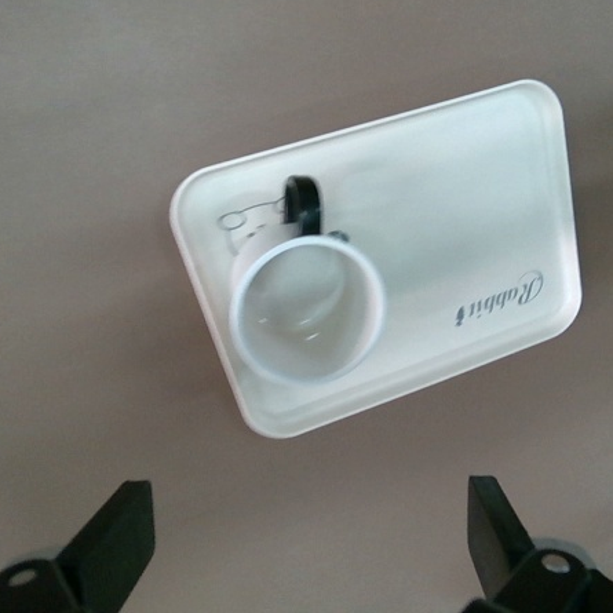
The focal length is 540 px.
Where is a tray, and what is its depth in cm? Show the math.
Position in the image: (507, 160)
Edge pixels: (205, 317), (571, 195)
Span in pixels = sqrt((571 - 205)^2 + (317 - 195)^2) = 386 px
Real span: about 31.6 cm
Distance from the camera = focal length * real span / span in pixels = 540 * 31.6 / 386 = 44.2 cm
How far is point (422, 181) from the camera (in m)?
0.412
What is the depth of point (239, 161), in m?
0.370
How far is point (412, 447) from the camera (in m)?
0.477
